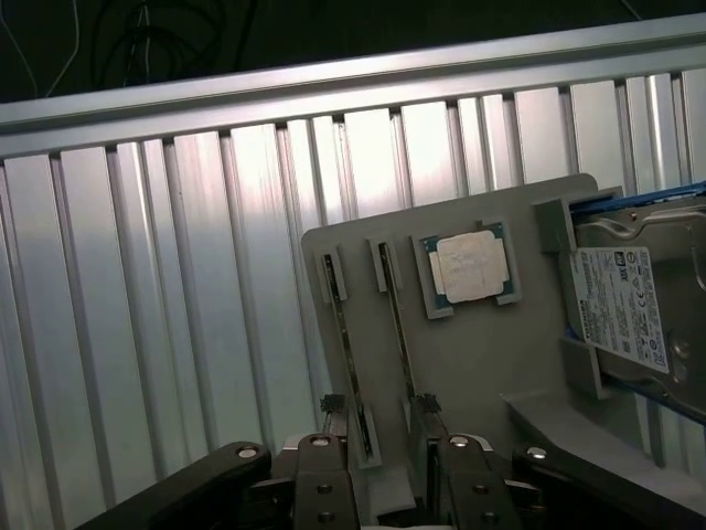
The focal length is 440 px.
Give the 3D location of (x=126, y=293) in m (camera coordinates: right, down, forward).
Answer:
(-0.159, 0.016, 0.304)

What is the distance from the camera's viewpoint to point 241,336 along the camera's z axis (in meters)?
0.306

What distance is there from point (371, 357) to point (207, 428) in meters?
0.129

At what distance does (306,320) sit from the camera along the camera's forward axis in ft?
1.000

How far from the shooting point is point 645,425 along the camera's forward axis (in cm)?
31.3

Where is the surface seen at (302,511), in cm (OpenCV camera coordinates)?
(-0.9, 4.4, 7.8)

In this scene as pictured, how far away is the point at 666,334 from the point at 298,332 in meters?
0.213

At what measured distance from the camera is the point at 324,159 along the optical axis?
0.301m

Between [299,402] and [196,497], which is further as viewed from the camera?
[299,402]

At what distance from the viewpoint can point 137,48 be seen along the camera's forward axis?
1.077m

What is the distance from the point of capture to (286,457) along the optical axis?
10.4 centimetres

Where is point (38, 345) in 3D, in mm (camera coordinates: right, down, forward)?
(-223, 53, 305)

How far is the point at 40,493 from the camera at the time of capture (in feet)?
1.021

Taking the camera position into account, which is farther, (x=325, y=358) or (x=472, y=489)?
(x=325, y=358)

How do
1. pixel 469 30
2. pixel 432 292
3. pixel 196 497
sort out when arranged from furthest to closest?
1. pixel 469 30
2. pixel 432 292
3. pixel 196 497

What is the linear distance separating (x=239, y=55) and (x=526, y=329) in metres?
1.019

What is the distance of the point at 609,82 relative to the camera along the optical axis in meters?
0.302

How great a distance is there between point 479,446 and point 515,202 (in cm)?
22.5

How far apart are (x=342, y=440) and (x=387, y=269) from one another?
17.5 cm

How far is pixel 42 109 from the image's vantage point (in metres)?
0.294

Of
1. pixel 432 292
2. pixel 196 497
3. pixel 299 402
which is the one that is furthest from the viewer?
pixel 299 402

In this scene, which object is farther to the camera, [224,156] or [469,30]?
[469,30]

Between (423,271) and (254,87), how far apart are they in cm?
16.9
